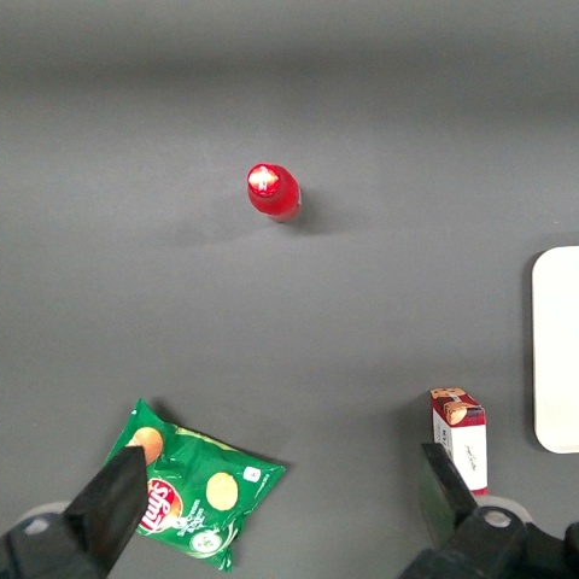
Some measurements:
Camera view: the box at (461, 438) left or right of the gripper?
Right
